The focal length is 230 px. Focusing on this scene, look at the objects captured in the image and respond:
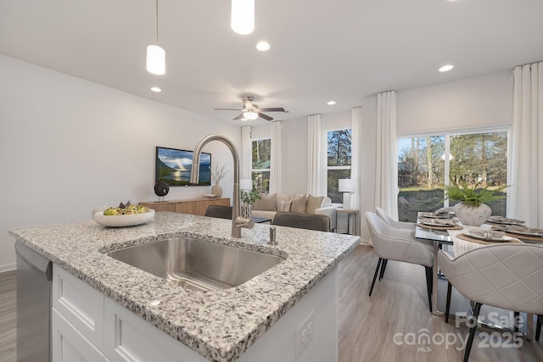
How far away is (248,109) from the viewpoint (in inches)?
156

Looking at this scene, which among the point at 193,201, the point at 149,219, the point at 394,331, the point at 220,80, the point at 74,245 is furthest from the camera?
the point at 193,201

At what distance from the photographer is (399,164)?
4.21 metres

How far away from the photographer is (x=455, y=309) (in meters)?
2.13

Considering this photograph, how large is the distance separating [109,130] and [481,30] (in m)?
5.14

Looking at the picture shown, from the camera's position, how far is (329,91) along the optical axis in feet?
13.2

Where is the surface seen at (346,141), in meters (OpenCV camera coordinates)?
(1.68, -0.89, 5.17)

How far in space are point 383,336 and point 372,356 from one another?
0.84 ft

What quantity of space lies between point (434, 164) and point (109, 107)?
555cm

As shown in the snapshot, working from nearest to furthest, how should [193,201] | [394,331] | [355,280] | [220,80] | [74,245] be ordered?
1. [74,245]
2. [394,331]
3. [355,280]
4. [220,80]
5. [193,201]

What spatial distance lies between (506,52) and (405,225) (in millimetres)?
2422

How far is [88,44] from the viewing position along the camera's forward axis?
2643mm

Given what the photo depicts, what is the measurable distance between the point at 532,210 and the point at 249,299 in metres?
4.24

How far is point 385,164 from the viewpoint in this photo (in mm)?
4051

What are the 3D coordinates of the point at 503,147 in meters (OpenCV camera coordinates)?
(3.42, -0.50, 3.40)

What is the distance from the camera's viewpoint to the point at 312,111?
5172mm

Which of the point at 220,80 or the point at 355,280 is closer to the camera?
the point at 355,280

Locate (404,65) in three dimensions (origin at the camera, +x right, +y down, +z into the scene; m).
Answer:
(1.79, -1.55, 3.10)

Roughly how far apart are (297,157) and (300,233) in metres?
4.57

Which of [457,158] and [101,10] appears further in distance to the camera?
[457,158]

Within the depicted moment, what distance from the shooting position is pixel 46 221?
3.20 meters

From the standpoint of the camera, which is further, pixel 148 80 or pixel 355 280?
pixel 148 80

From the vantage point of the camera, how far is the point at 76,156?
347 cm
